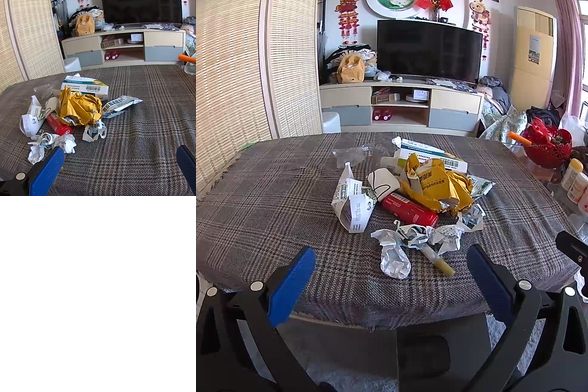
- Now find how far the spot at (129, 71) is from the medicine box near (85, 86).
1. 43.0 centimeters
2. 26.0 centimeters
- 2. 26.0 centimeters
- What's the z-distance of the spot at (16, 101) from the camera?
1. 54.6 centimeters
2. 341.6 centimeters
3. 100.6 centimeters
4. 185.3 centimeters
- 1. 54.6 centimeters
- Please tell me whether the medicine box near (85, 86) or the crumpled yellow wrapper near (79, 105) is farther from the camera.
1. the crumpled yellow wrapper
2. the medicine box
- 2. the medicine box
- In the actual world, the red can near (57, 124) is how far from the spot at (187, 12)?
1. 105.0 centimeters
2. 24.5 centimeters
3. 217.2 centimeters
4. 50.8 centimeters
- 3. 217.2 centimeters
